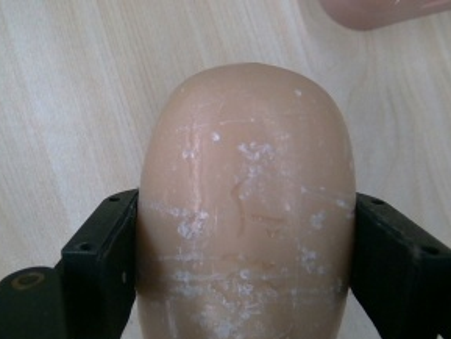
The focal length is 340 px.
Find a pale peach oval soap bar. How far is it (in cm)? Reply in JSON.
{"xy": [245, 225], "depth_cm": 6.8}
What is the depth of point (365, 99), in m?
0.15
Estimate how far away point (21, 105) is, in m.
0.15
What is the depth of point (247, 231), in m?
0.07
